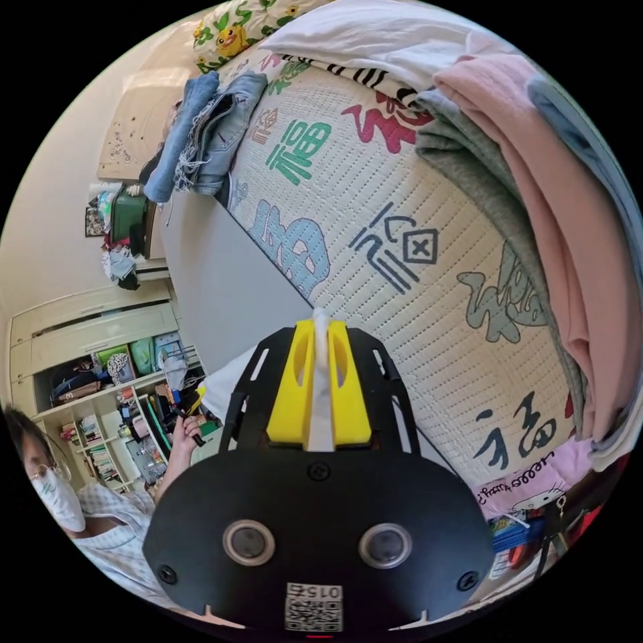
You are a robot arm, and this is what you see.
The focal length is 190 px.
Operator: Is the surface at (262, 216) located more distant from the camera compared to the surface at (179, 230)?
A) No
B) Yes
Robot: A
Operator: Please report the distance between the lens and the surface at (475, 307).
A) 120 millimeters
B) 185 millimeters
Robot: A
Operator: How far from the surface at (397, 357) is the surface at (262, 216)?
A) 248 millimeters
B) 93 millimeters
C) 403 millimeters
D) 152 millimeters
Robot: A
Operator: Let me know the depth of the surface at (402, 177).
A) 124 millimeters
B) 266 millimeters
C) 182 millimeters
Robot: A
Operator: Please determine how far apart the surface at (475, 307) and the surface at (278, 277) are.
A) 339 millimeters
B) 131 millimeters
C) 211 millimeters
Robot: C
Operator: At what distance from the camera does the surface at (394, 335) appear?
A) 166 millimeters
B) 355 millimeters
C) 757 millimeters
Robot: A
Operator: What is the depth value of the surface at (397, 357)?
A) 93 millimeters
B) 28 millimeters
C) 168 millimeters
D) 51 millimeters
Robot: C
Operator: is the surface at (278, 277) closer than 100 millimeters to the camera
A) No
B) Yes
Robot: A
